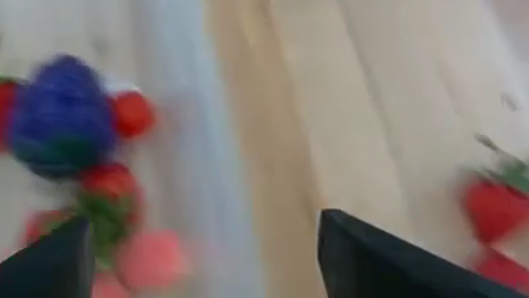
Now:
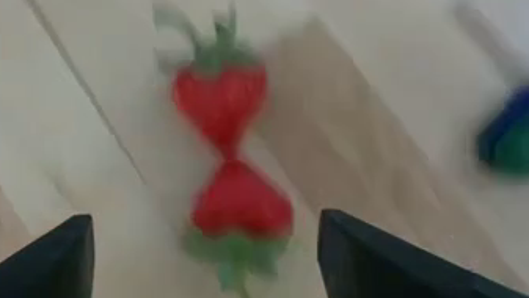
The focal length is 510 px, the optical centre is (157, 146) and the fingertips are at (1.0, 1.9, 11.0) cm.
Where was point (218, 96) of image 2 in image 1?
[502, 207]
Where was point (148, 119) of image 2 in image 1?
[436, 205]
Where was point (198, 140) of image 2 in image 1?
[465, 230]
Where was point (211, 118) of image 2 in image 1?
[487, 219]
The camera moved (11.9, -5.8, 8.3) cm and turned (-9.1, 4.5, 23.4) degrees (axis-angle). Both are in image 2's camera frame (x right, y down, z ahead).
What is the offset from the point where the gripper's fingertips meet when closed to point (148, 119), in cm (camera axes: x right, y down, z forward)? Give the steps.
Match in image 1: (436, 205)
Lens distortion: small
With the camera's turn undone = (436, 205) rotated by (9.1, -4.5, -23.4) degrees = (374, 21)
Shift in x = 374 − 148 = 226 px
Pixels from centre = 374 − 157 = 217 px
Depth = (focal length × move right − pixels from centre × move ahead) / shift = (510 × 11.9 − 217 × 8.3) / 226 = (6069 − 1801.1) / 226 = 4267.9 / 226 = 18.9 cm
Right of the camera = (x − centre x) × depth / focal length = (148 − 157) × 18.9 / 510 = -0.3 cm
Down from the camera = (y − centre y) × depth / focal length = (119 − 146) × 18.9 / 510 = -1.0 cm
From the fingertips = (right, down, depth) − fingertips = (-0.3, -1.0, 18.9) − (1.0, 1.9, 11.0) = (-1.3, -2.9, 7.9) cm
Between the fingers? no
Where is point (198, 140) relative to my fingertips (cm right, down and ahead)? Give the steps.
Match in image 1: (465, 230)
Lens distortion: small
With the camera's turn undone = (465, 230) rotated by (9.1, -4.5, -23.4) degrees = (407, 33)
Shift in x = 407 − 198 = 209 px
Pixels from centre = 407 − 157 = 250 px
Depth = (focal length × move right − pixels from centre × move ahead) / shift = (510 × 11.9 − 250 × 8.3) / 209 = (6069 − 2075) / 209 = 3994 / 209 = 19.1 cm
Right of the camera = (x − centre x) × depth / focal length = (198 − 157) × 19.1 / 510 = 1.5 cm
Down from the camera = (y − centre y) × depth / focal length = (140 − 146) × 19.1 / 510 = -0.2 cm
From the fingertips = (right, down, depth) − fingertips = (1.5, -0.2, 19.1) − (1.0, 1.9, 11.0) = (0.5, -2.1, 8.1) cm
Between the fingers? no
